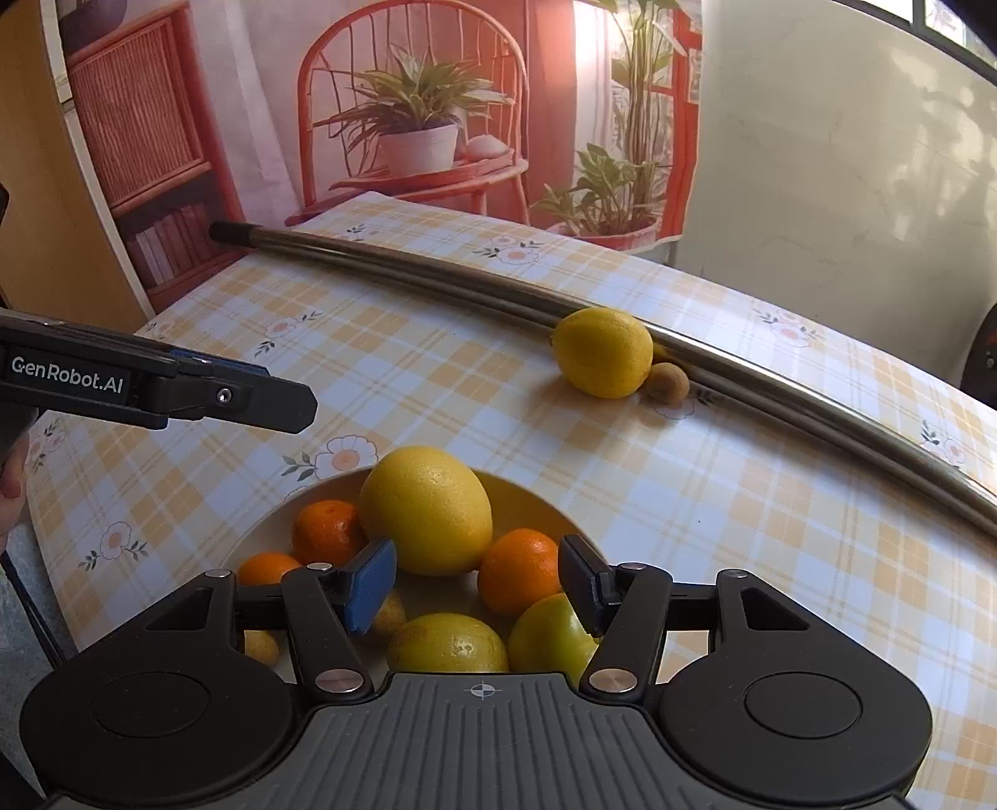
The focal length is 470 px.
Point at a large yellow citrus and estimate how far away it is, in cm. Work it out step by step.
Position in the image: (425, 508)
Endpoints: (376, 466), (481, 558)
Size in the image = sqrt((481 - 376)^2 + (558 - 466)^2) = 140 px
Real size ≈ 6.0 cm
Depth = focal length * real size / size in the image = 470 * 6.0 / 140 = 20.1 cm
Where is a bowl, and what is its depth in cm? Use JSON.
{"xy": [529, 498], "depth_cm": 21.2}
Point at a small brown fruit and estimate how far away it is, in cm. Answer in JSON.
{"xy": [666, 382], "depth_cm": 27.0}
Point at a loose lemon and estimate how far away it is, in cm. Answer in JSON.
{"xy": [602, 352], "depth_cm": 25.7}
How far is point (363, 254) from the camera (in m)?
0.406
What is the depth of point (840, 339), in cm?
32.8
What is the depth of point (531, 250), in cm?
43.4
